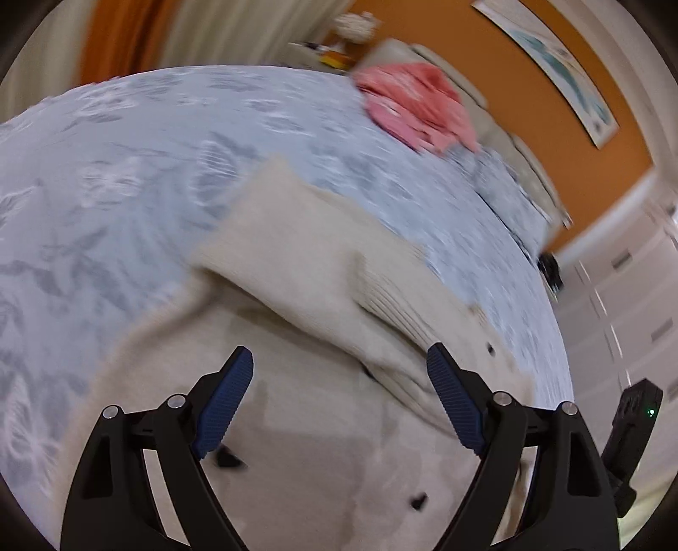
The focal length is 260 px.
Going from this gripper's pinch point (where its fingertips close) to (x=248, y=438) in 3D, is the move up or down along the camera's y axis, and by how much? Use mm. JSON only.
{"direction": "down", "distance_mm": 61}

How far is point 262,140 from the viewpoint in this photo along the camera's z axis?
30.9 centimetres

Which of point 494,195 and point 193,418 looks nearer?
point 193,418

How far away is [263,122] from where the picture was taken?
338 millimetres

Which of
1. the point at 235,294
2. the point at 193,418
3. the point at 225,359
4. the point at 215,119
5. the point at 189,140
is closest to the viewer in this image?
the point at 193,418

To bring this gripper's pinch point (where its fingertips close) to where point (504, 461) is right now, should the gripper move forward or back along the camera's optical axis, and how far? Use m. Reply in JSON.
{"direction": "back", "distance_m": 0.088}

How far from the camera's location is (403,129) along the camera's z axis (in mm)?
762

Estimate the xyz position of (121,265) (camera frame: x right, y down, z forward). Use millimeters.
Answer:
(-151, -7, 135)

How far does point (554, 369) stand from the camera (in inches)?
23.91

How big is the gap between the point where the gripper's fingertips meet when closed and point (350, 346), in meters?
0.047

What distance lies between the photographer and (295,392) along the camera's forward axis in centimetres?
16.0

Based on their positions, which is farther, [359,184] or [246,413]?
[359,184]

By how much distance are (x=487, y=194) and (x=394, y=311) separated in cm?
125.3

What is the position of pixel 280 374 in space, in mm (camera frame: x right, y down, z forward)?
(-38, 65, 162)

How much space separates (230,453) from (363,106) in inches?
38.36

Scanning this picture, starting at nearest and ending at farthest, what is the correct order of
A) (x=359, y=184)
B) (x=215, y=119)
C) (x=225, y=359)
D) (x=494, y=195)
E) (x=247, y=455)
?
1. (x=247, y=455)
2. (x=225, y=359)
3. (x=215, y=119)
4. (x=359, y=184)
5. (x=494, y=195)

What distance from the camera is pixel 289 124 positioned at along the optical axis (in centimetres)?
37.8

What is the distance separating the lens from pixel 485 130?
1290mm

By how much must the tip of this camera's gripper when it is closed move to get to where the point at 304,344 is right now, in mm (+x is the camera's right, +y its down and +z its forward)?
(-25, 15, 54)

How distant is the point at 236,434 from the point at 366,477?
0.326 feet

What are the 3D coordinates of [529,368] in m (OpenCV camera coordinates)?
(0.443, 0.213, 0.457)

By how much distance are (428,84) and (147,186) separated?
139.5 cm

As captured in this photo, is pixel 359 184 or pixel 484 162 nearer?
pixel 359 184

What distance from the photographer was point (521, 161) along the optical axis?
1.304 meters

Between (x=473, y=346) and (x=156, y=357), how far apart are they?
13.98 inches

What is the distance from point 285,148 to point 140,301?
0.924ft

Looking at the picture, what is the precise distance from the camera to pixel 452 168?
1.083m
